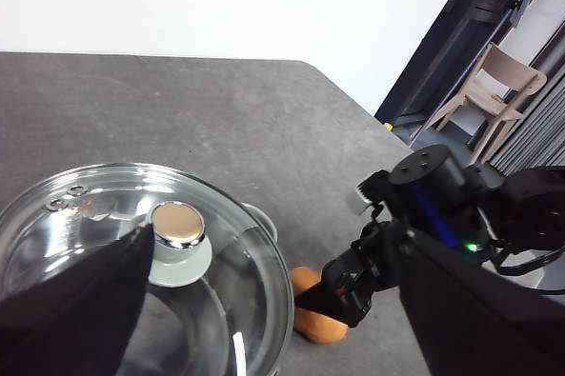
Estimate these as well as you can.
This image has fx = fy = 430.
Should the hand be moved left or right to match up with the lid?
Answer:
Left
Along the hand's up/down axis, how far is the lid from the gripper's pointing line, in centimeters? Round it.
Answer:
Down: 24 centimetres
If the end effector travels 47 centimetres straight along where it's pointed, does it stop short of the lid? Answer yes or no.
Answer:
No
